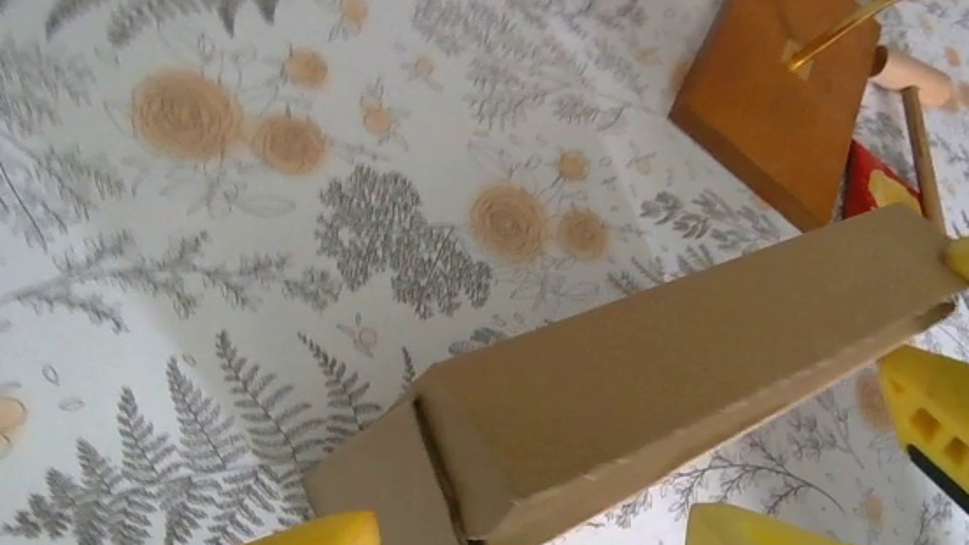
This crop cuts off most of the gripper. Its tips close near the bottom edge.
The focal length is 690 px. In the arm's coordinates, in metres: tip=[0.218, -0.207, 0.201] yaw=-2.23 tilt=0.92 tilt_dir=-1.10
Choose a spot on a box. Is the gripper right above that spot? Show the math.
Box: at (657, 379)
Going straight down, the gripper lands at: (286, 541)
Error right in the picture: about 0.048 m
Error up in the picture: about 0.033 m
Picture right, in the arm's axes = (cos(yaw), sin(yaw)) = (cos(-2.23), sin(-2.23)) = (-0.612, -0.790)
Picture up, in the arm's axes = (-sin(yaw), cos(yaw)) = (0.790, -0.612)
Move = error right * picture right + error up * picture up = 0.048 * (-0.612, -0.790) + 0.033 * (0.790, -0.612) = (-0.003, -0.058) m
Goal = tip + move = (0.218, -0.207) + (-0.003, -0.058) = (0.215, -0.265) m
Length of the move = sqrt((-0.003)^2 + (-0.058)^2) = 0.058 m
Lined up (within 0.02 m)? 0.058 >= 0.02, so no
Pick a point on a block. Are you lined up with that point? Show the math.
Block: at (780, 72)
Going straight down, the gripper lands at: (286, 541)
Error right in the picture: about 0.272 m
Error up in the picture: about 0.282 m
Picture right, in the arm's axes = (cos(yaw), sin(yaw)) = (cos(-2.23), sin(-2.23)) = (-0.612, -0.790)
Picture up, in the arm's axes = (-sin(yaw), cos(yaw)) = (0.790, -0.612)
Move = error right * picture right + error up * picture up = 0.272 * (-0.612, -0.790) + 0.282 * (0.790, -0.612) = (0.056, -0.387) m
Goal = tip + move = (0.218, -0.207) + (0.056, -0.387) = (0.274, -0.594) m
Length of the move = sqrt(0.056^2 + (-0.387)^2) = 0.391 m
Lined up (within 0.02 m)? 0.391 >= 0.02, so no
